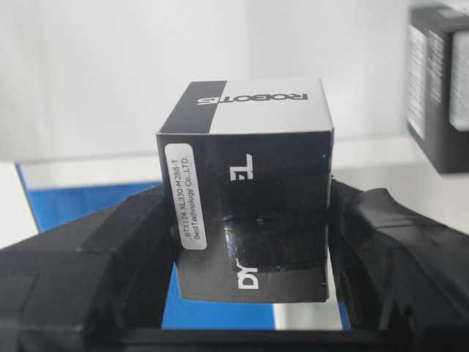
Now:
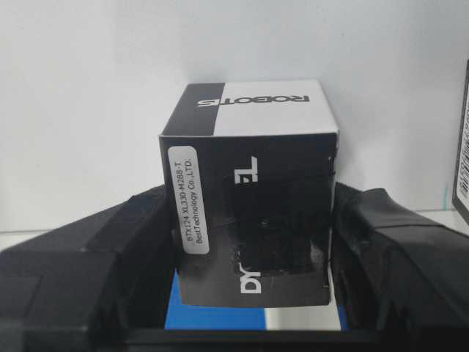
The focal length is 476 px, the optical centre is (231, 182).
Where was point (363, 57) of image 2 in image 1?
[331, 11]
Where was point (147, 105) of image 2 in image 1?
[167, 53]
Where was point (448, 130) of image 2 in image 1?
[399, 69]
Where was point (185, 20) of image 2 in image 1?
out of view
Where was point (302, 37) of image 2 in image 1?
out of view
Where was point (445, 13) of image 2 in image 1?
out of view
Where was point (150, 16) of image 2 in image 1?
out of view
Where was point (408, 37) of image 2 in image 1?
out of view
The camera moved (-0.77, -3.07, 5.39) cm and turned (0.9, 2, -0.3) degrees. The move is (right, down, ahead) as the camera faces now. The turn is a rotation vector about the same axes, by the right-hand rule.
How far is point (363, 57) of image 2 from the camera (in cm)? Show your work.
In image 1: (331, 11)
Lens distortion: small
Without the rotation = (331, 11) rotated by (-0.9, -2, 0.3) degrees = (314, 21)
Parallax in x = 314 - 363 = -49 px
Pixels from centre = 314 - 231 = 83 px
Depth = (focal length * move right - pixels from centre * move ahead) / parallax = (476 * (-0.77) - 83 * 5.39) / (-49) = (-366.52 - 447.37) / (-49) = -813.89 / (-49) = 16.6 cm
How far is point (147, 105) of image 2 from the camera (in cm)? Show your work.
In image 1: (167, 53)
Lens distortion: small
Without the rotation = (167, 53) rotated by (-0.9, -2, 0.3) degrees = (151, 60)
Parallax in y = 60 - 105 = -45 px
Pixels from centre = 60 - 182 = -122 px
Depth = (focal length * move down - pixels from centre * move ahead) / parallax = (476 * (-3.07) - (-122) * 5.39) / (-45) = (-1461.32 - (-657.58)) / (-45) = -803.74 / (-45) = 17.9 cm
